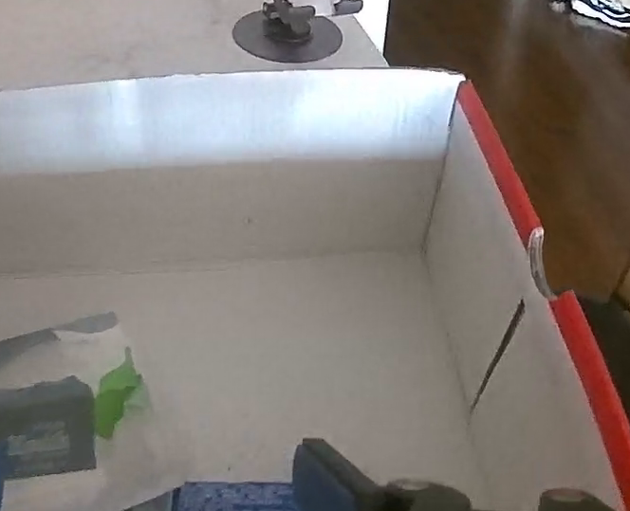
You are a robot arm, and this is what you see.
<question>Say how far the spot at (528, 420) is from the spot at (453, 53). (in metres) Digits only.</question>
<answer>1.939</answer>
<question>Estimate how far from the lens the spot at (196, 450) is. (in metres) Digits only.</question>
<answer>0.285</answer>
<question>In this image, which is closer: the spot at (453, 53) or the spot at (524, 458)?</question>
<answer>spot at (524, 458)</answer>
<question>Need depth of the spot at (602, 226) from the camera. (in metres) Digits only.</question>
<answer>1.595</answer>
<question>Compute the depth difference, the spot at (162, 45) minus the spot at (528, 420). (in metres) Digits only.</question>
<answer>0.255</answer>
